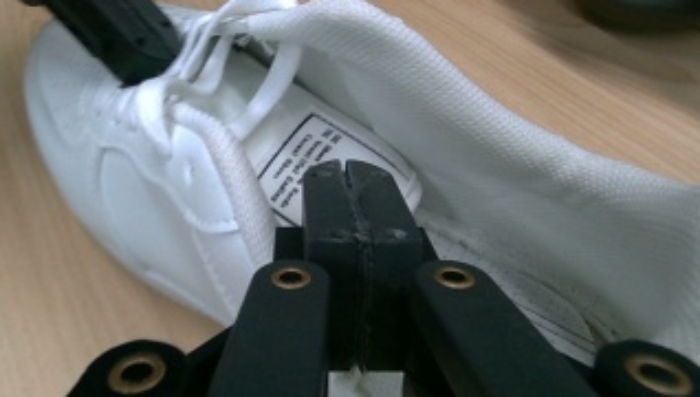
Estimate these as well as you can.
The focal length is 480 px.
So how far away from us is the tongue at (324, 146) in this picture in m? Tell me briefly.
The depth is 0.141 m.

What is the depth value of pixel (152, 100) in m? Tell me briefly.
0.132 m or so.

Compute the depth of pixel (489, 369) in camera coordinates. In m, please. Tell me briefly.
That's 0.057 m.

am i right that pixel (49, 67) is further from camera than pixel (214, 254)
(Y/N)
Y

